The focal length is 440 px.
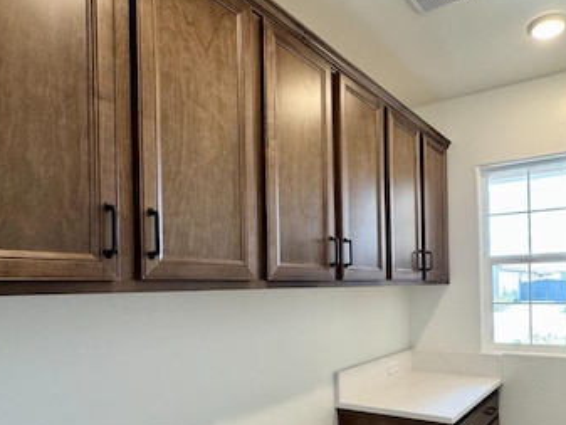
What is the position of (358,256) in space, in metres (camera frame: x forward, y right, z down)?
(1.84, 0.33, 0.19)

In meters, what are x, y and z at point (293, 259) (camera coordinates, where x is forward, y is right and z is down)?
(1.52, 0.05, 0.17)

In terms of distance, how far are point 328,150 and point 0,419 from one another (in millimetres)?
1280

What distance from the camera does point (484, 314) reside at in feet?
8.09

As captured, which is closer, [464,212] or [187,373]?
[187,373]

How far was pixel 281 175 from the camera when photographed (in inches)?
60.7

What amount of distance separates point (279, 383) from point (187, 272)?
884mm

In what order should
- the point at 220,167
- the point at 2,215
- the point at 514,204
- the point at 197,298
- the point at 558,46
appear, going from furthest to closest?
1. the point at 514,204
2. the point at 558,46
3. the point at 197,298
4. the point at 220,167
5. the point at 2,215

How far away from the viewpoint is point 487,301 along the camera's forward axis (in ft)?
8.16

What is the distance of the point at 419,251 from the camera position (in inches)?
89.7

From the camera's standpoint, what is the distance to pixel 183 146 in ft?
4.15

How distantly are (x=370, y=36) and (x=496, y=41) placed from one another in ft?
2.04

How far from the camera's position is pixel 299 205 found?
1.59m

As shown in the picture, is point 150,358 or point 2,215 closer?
point 2,215

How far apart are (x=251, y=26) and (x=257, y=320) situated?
105 centimetres

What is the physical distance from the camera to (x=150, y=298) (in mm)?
1488

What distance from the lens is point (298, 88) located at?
168cm

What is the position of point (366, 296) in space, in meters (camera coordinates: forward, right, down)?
(2.43, 0.49, 0.49)

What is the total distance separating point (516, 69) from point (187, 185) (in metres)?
2.04

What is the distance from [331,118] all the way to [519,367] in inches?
69.3

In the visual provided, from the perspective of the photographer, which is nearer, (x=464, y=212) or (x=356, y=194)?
(x=356, y=194)

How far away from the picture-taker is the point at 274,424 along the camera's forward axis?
1.78 m

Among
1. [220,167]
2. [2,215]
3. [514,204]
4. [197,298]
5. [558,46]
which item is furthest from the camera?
[514,204]
